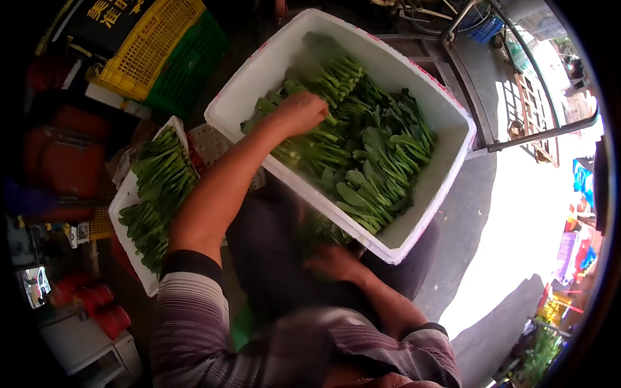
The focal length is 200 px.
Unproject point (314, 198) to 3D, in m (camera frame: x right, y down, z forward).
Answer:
(0.017, 0.023, 0.388)

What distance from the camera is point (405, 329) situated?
12.41 inches

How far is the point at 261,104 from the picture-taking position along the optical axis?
543mm

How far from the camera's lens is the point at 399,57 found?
14.67 inches

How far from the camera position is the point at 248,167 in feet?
1.001

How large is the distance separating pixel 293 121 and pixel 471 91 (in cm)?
86.2

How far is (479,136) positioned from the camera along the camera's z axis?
0.609m

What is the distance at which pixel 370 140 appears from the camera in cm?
45.9

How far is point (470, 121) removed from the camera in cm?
36.1

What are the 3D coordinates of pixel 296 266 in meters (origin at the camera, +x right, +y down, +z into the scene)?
(-0.021, 0.180, 0.423)

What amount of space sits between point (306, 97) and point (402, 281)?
0.475 metres

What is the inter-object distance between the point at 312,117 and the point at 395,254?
1.073ft

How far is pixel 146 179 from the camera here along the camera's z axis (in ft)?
1.474

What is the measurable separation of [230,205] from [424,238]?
1.479 feet

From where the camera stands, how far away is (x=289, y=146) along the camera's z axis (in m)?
0.536

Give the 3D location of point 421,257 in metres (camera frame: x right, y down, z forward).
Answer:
(0.297, 0.181, 0.424)
